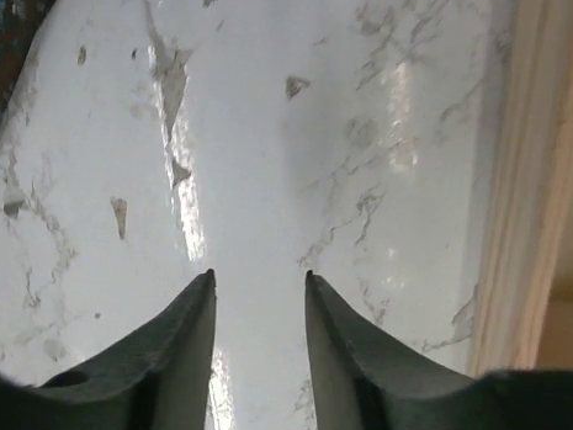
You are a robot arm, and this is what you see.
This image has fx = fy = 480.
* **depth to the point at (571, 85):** 13.5 cm
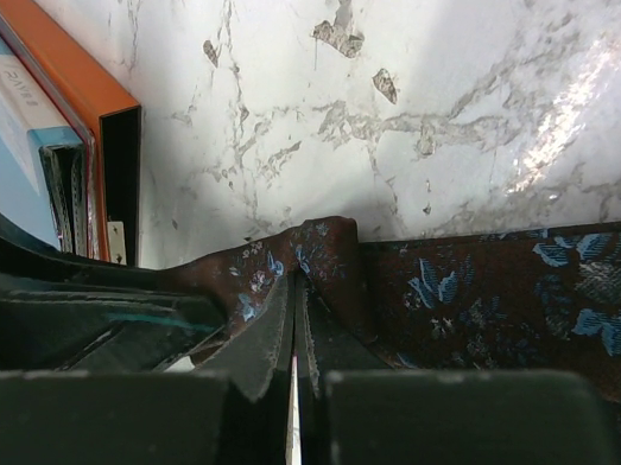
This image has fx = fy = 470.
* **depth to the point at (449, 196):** 11.3 cm
